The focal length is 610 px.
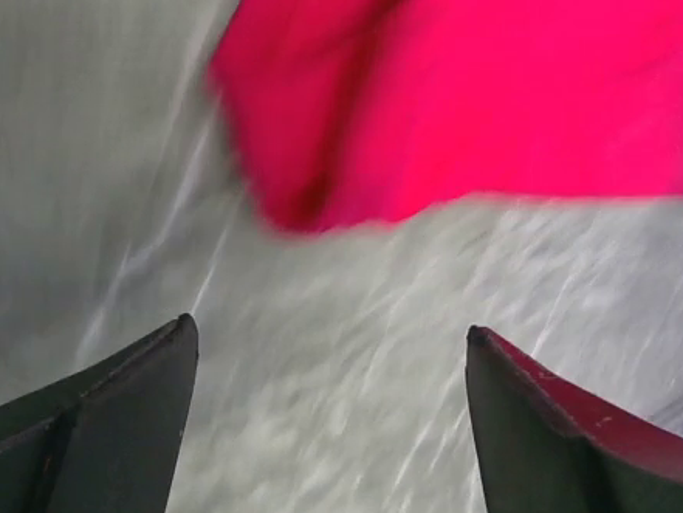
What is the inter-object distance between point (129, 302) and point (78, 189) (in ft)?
0.126

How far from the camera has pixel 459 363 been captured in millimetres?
326

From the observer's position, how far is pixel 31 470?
7.6 cm

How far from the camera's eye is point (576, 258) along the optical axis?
38.2 cm

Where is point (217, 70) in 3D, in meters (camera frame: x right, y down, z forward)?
(-0.035, -0.053, 0.173)

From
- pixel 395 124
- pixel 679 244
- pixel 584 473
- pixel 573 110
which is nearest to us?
pixel 584 473

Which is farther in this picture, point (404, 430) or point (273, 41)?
point (404, 430)

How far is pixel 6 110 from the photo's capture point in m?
0.143

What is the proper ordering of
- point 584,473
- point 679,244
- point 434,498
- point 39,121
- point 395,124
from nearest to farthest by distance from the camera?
point 584,473, point 39,121, point 395,124, point 434,498, point 679,244

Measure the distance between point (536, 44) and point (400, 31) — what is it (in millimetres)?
95

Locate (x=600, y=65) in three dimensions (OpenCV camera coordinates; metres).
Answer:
(0.132, -0.097, 0.307)

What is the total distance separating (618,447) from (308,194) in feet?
0.442

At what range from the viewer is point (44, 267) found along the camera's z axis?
161mm

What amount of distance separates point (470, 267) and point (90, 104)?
19.9cm

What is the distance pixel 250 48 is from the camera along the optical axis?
176 mm

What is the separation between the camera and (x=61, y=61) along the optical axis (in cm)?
14.7

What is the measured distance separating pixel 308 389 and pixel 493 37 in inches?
6.34

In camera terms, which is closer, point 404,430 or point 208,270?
point 208,270

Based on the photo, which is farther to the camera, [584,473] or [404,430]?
[404,430]

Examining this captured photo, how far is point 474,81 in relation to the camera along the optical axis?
245 mm

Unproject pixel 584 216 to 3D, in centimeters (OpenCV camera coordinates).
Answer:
(14.9, -2.5, 36.8)

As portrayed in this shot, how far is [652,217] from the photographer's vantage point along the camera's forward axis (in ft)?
1.470

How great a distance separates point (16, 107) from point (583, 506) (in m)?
0.144
